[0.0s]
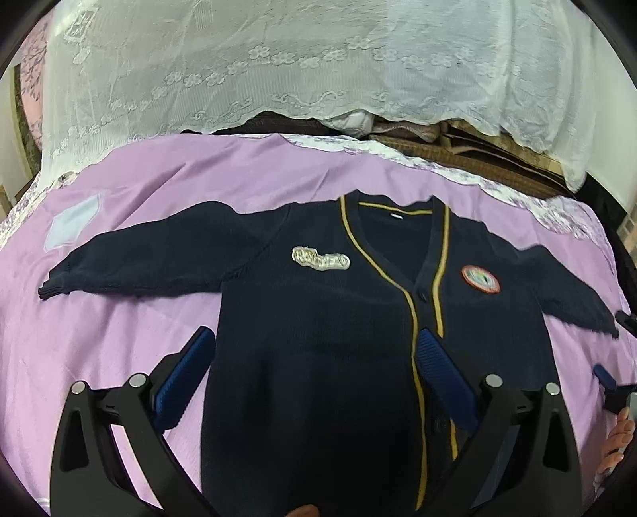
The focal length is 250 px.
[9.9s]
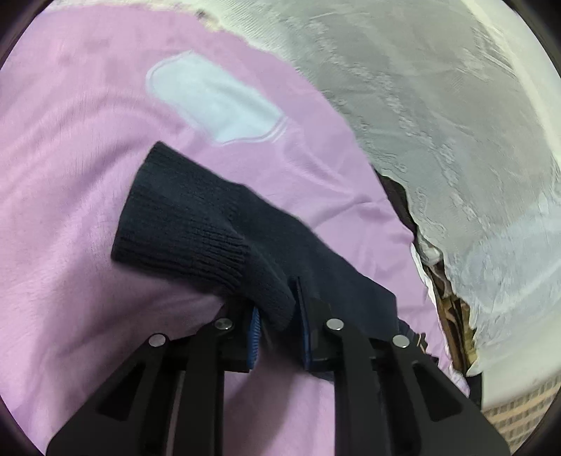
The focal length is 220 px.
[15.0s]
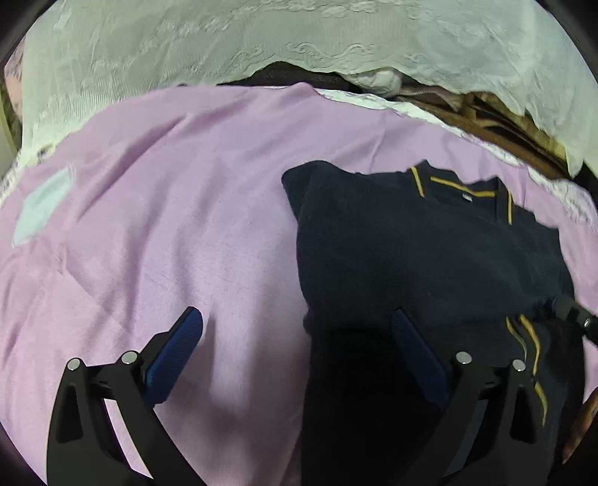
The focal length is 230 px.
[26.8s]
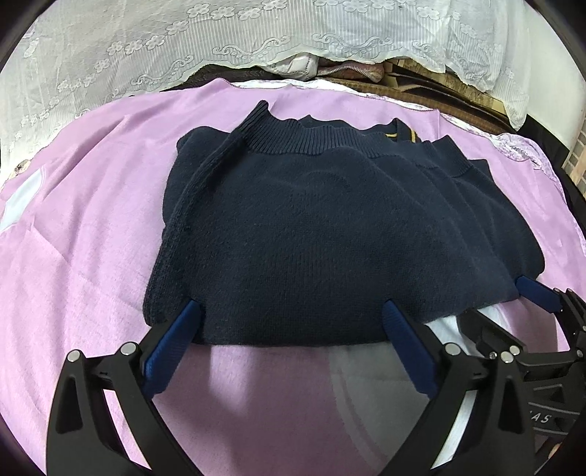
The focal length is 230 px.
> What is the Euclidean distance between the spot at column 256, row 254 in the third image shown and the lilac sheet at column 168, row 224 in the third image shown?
Approximately 3.0 inches.
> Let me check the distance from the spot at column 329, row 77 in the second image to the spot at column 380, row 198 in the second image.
Around 12.7 inches.
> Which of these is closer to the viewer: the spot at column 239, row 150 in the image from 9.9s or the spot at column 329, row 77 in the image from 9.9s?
Going with the spot at column 239, row 150 in the image from 9.9s.
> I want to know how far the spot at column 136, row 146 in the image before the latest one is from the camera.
About 7.3 inches.
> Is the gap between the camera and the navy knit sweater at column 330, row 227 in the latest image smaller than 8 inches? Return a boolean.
true
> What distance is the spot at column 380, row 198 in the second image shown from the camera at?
14.8 inches or so.
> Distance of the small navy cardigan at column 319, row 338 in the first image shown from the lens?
I'd estimate 6.9 inches.
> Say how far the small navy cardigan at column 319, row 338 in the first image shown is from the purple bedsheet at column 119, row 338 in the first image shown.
Around 7.4 inches, point to point.
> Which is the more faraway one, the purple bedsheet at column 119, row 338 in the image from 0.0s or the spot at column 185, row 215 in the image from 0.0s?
The spot at column 185, row 215 in the image from 0.0s lies farther out.
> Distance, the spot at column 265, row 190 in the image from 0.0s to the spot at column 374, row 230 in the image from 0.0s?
Looks like 6.3 inches.
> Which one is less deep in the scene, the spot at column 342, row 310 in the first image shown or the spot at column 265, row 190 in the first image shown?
Closer: the spot at column 342, row 310 in the first image shown
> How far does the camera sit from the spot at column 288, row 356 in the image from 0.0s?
6.5 inches.
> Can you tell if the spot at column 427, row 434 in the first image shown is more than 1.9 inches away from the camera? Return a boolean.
true
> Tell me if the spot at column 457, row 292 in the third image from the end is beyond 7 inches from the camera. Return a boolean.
true
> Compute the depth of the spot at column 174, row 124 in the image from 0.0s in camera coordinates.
Somewhere near 19.6 inches.
